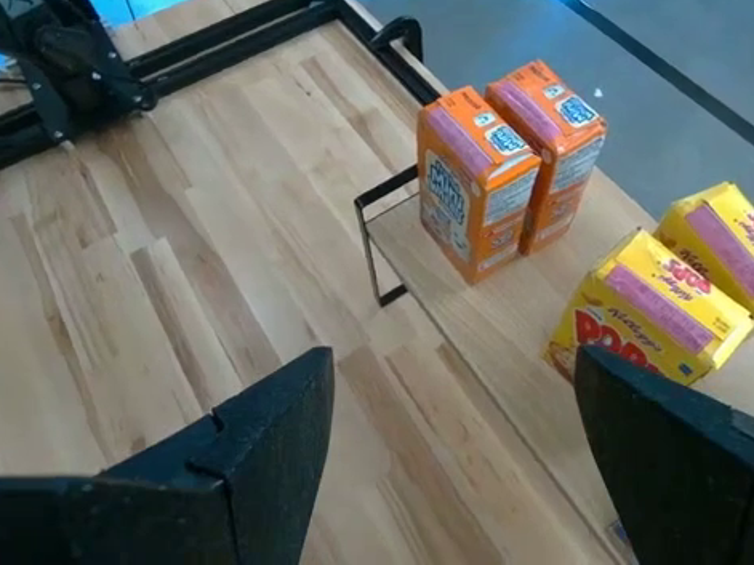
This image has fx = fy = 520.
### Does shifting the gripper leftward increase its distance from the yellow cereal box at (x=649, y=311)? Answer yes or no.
Yes

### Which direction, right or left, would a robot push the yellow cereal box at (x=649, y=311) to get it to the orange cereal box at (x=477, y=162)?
Left

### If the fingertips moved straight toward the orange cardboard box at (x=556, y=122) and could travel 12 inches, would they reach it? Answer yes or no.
Yes

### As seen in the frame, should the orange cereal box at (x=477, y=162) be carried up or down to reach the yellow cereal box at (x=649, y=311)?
Down

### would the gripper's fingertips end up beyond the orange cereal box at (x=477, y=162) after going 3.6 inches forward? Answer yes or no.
No

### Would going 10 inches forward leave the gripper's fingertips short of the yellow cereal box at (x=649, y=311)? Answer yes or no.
No

